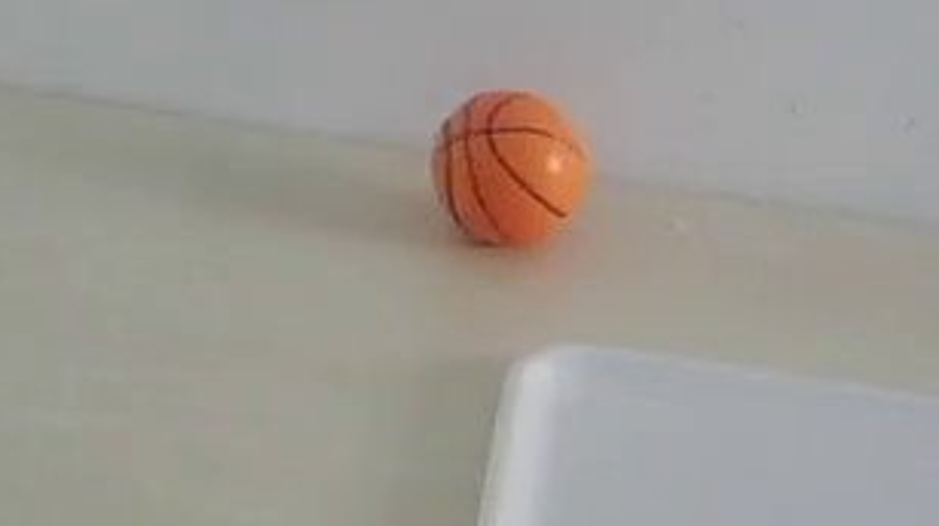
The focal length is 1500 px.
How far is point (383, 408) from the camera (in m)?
0.49
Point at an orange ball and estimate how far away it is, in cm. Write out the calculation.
Location: (509, 160)
Endpoints: (432, 168), (588, 168)
Size in the image = 588 − 432 = 156 px
True size ≈ 6.2 cm
Distance = focal length × true size / size in the image = 1500 × 6.2 / 156 = 59.6 cm
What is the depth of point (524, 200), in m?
0.59
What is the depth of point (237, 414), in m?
0.48
